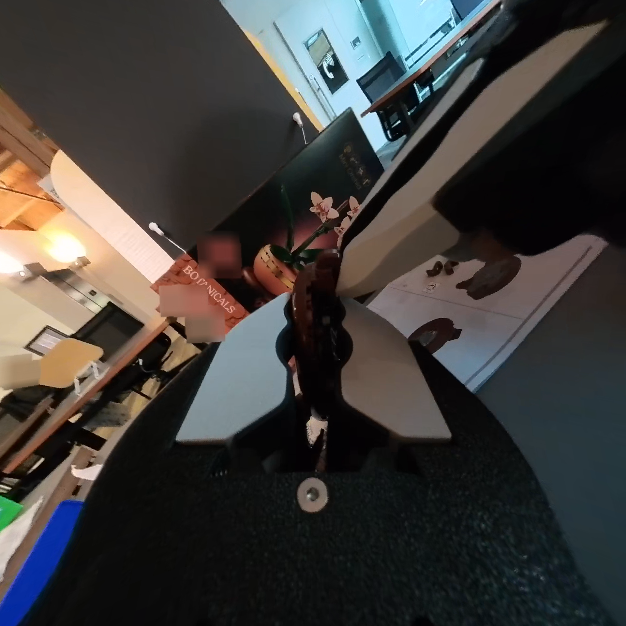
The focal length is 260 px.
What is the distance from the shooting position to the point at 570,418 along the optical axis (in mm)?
144

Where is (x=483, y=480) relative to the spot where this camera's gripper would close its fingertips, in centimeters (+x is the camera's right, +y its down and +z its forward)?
(3.6, 4.4, -8.9)

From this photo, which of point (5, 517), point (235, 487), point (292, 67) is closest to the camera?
point (235, 487)

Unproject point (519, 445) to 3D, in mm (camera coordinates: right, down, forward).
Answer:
(117, 75, 149)

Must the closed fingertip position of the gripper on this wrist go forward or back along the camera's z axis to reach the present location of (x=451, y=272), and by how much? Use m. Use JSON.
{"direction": "forward", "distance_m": 0.142}

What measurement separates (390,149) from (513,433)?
364.8 cm

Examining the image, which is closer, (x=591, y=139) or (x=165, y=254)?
(x=591, y=139)

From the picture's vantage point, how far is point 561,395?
0.501ft

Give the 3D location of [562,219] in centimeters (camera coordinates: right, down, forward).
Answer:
(6.4, -2.4, 6.7)

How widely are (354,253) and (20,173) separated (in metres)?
6.505

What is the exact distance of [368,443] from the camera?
6.8 cm

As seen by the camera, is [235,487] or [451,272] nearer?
[235,487]

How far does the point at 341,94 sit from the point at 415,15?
4.408 ft

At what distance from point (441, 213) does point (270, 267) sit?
9.56 inches

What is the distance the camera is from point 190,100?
354mm

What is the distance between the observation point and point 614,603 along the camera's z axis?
0.325 feet

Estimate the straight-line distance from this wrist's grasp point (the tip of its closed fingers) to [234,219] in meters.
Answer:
0.176

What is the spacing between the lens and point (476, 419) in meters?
0.067

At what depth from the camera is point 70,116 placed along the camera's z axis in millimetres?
329

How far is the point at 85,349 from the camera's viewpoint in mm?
1598

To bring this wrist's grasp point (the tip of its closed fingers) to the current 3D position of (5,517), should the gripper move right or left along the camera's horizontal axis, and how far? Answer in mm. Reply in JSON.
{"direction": "left", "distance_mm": 611}

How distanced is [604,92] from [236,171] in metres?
0.397

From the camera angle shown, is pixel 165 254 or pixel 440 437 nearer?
pixel 440 437

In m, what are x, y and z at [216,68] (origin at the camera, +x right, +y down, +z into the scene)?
(-0.131, -0.333, 0.358)

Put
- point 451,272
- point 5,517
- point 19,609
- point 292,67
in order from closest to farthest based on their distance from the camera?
point 19,609, point 451,272, point 5,517, point 292,67

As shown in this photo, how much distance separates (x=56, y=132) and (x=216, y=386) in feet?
1.500

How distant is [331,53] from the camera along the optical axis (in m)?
4.239
